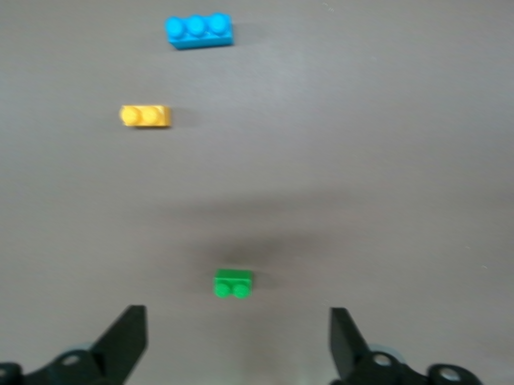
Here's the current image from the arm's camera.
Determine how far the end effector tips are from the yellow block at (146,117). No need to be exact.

0.39 m

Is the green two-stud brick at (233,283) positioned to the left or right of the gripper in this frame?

left

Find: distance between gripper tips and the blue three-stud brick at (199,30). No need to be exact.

0.41 m

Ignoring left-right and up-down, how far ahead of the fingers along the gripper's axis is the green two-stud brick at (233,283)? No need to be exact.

0.37 m

